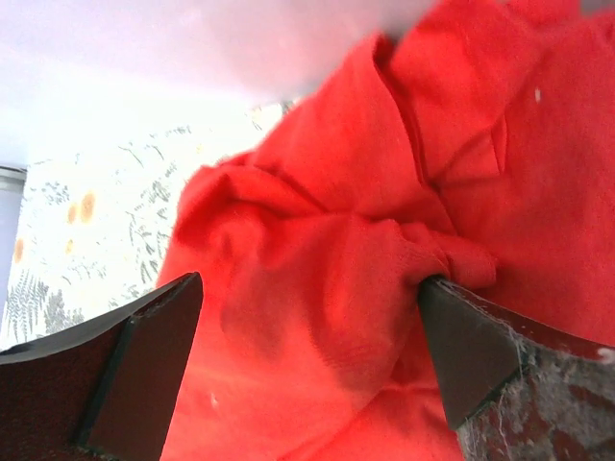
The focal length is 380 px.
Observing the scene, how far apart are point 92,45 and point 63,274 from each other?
0.312 metres

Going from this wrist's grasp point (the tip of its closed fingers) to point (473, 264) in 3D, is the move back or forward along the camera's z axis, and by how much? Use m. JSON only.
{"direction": "back", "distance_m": 0.023}

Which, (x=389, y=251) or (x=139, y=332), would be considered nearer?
(x=139, y=332)

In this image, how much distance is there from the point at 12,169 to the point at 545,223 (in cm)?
69.3

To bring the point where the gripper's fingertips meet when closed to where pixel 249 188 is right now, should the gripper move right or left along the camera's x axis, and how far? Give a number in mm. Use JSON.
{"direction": "left", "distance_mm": 28}

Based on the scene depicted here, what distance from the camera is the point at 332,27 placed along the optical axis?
6.22 inches

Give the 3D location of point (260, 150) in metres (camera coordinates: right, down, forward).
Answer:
(-0.025, -0.043, 0.190)

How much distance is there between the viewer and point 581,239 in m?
0.113

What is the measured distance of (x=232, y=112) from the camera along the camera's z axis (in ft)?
0.858

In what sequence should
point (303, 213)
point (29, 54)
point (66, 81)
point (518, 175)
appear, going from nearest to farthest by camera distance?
point (518, 175)
point (303, 213)
point (29, 54)
point (66, 81)

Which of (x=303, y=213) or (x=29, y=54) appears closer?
(x=303, y=213)

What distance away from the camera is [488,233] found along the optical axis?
12.9 cm

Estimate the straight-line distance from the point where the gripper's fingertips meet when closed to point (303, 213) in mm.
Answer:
34

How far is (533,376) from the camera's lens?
7.2 cm

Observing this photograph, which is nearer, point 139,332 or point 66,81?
point 139,332

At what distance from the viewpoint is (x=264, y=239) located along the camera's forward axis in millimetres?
160

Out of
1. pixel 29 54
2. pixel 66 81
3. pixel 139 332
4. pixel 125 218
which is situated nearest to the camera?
pixel 139 332

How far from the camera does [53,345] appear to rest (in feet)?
0.262

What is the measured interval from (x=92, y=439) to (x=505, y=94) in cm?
14.8

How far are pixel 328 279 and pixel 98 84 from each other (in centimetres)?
20.2

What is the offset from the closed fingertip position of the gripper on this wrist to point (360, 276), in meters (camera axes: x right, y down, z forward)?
(0.019, -0.003, -0.009)

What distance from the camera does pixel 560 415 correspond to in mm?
64

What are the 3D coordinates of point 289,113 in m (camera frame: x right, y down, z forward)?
(-0.011, -0.062, 0.192)

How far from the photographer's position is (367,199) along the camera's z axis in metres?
0.153

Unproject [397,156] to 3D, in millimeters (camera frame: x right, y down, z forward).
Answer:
(33, -30, 145)

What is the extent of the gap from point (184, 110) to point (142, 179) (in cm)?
9.8

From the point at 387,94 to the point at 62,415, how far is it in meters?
0.137
